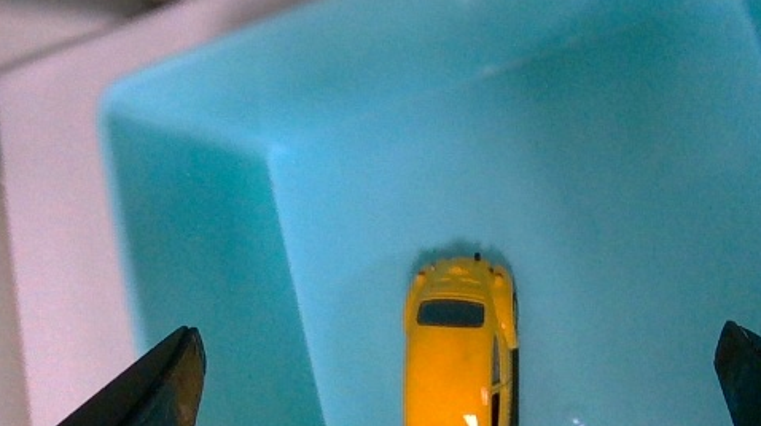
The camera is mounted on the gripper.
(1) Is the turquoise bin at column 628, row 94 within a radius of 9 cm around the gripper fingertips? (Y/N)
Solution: N
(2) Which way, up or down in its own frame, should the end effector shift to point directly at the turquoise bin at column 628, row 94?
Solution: down
